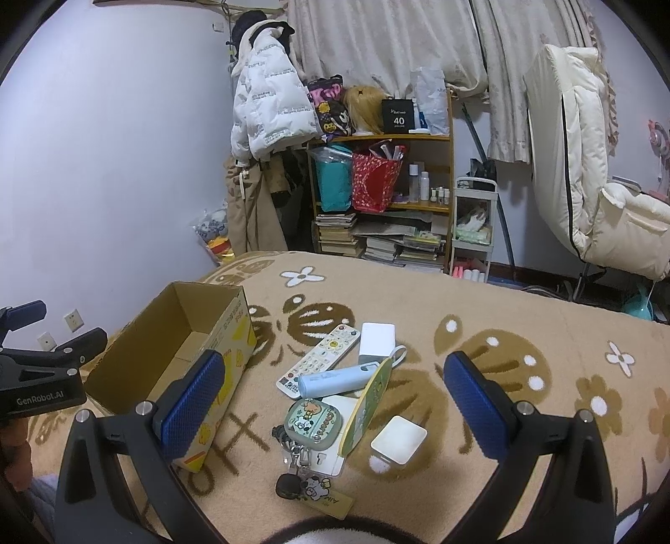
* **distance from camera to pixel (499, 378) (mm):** 282
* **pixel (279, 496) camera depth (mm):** 191
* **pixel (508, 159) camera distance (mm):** 876
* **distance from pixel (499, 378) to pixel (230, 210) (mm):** 1331
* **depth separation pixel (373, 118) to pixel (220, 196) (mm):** 369
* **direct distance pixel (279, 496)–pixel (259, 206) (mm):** 1258
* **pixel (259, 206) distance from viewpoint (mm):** 1252
